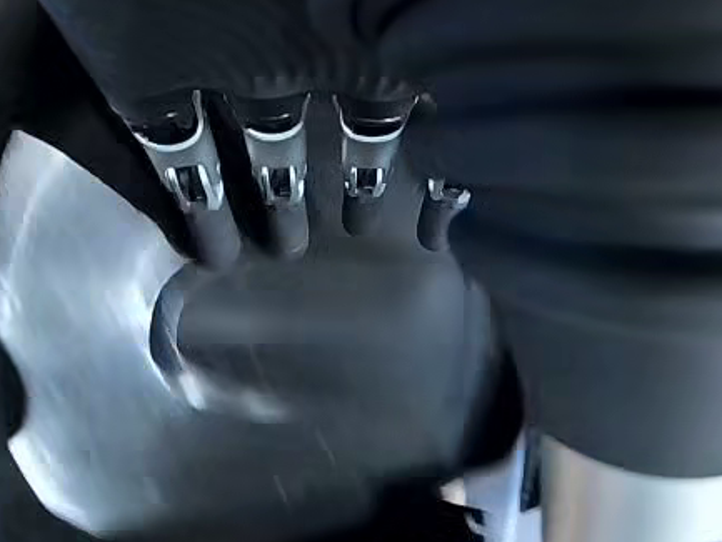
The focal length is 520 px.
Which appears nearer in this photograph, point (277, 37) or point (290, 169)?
point (277, 37)

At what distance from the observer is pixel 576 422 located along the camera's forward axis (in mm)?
65

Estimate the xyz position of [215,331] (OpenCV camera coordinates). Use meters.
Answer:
(-0.048, 0.020, 0.168)

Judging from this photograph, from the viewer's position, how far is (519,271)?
6.4 cm

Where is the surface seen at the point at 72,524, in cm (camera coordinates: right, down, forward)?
(-8.7, 7.6, 14.2)

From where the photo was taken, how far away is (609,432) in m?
0.062

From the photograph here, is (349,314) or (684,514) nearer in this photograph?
(684,514)

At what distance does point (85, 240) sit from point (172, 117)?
2.16 inches

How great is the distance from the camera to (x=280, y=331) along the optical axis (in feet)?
0.596

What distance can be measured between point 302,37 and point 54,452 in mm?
131

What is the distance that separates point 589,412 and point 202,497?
0.468ft

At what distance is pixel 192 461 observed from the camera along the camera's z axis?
0.163 m

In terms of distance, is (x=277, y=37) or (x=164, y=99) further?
(x=164, y=99)

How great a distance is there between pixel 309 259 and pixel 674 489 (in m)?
0.139

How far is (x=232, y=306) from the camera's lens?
170mm

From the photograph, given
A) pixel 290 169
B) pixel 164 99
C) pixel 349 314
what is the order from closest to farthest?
pixel 164 99 → pixel 290 169 → pixel 349 314

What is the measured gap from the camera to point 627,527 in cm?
6.5

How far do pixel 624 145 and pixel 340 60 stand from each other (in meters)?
0.041

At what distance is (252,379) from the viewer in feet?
0.577

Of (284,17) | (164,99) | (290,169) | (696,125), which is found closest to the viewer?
(696,125)

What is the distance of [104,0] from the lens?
71mm

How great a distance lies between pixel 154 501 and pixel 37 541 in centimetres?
3.4

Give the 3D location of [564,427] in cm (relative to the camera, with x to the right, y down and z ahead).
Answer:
(2.6, 2.0, 6.7)
